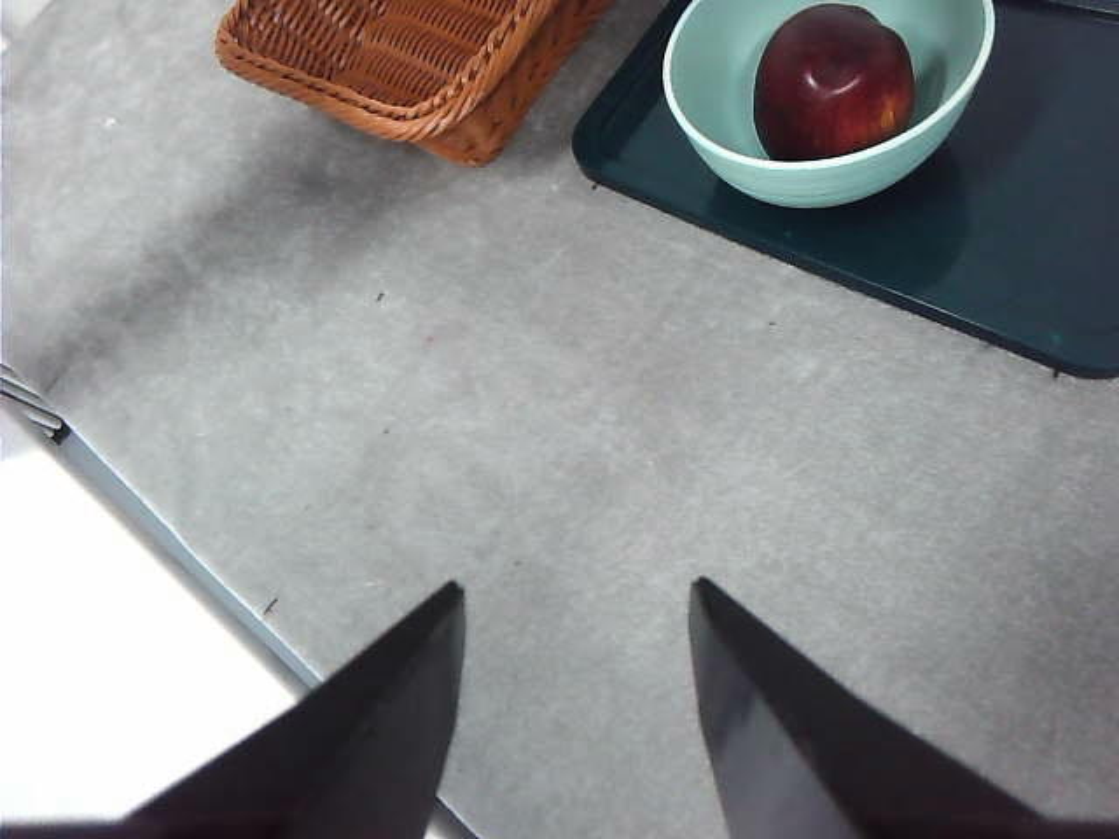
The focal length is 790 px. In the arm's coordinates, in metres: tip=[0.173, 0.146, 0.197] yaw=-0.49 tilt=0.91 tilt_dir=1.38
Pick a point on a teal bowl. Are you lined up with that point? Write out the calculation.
Teal bowl: pixel (721, 35)
Spot straight below the gripper: (757, 733)
Error right in the picture: about 0.021 m (measured parallel to the ground, though from here the point appears left of the landing spot)
Error up in the picture: about 0.274 m
Picture right, in the arm's axes = (cos(yaw), sin(yaw)) = (cos(-0.49), sin(-0.49)) = (0.882, -0.471)
Picture up, in the arm's axes = (-sin(yaw), cos(yaw)) = (0.471, 0.882)
Move = error right * picture right + error up * picture up = 0.021 * (0.882, -0.471) + 0.274 * (0.471, 0.882) = (0.148, 0.232) m
New position = tip + move = (0.173, 0.146) + (0.148, 0.232) = (0.321, 0.378) m
Distance to move = sqrt(0.148^2 + 0.232^2) = 0.275 m
Lined up (within 0.02 m)? 0.275 >= 0.02, so no
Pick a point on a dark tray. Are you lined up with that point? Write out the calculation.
Dark tray: pixel (992, 243)
Spot straight below the gripper: (757, 733)
Error right in the picture: about 0.109 m
Error up in the picture: about 0.172 m
Picture right, in the arm's axes = (cos(yaw), sin(yaw)) = (cos(-0.49), sin(-0.49)) = (0.882, -0.471)
Picture up, in the arm's axes = (-sin(yaw), cos(yaw)) = (0.471, 0.882)
Move = error right * picture right + error up * picture up = 0.109 * (0.882, -0.471) + 0.172 * (0.471, 0.882) = (0.177, 0.100) m
New position = tip + move = (0.173, 0.146) + (0.177, 0.100) = (0.350, 0.246) m
Distance to move = sqrt(0.177^2 + 0.100^2) = 0.203 m
Lined up (within 0.02 m)? 0.203 >= 0.02, so no
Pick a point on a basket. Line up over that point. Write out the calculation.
Basket: pixel (448, 100)
Spot straight below the gripper: (757, 733)
Error right in the picture: about -0.097 m
Error up in the picture: about 0.258 m
Picture right, in the arm's axes = (cos(yaw), sin(yaw)) = (cos(-0.49), sin(-0.49)) = (0.882, -0.471)
Picture up, in the arm's axes = (-sin(yaw), cos(yaw)) = (0.471, 0.882)
Move = error right * picture right + error up * picture up = -0.097 * (0.882, -0.471) + 0.258 * (0.471, 0.882) = (0.036, 0.273) m
New position = tip + move = (0.173, 0.146) + (0.036, 0.273) = (0.209, 0.419) m
Distance to move = sqrt(0.036^2 + 0.273^2) = 0.275 m
Lined up before moving (within 0.02 m)? 0.275 >= 0.02, so no
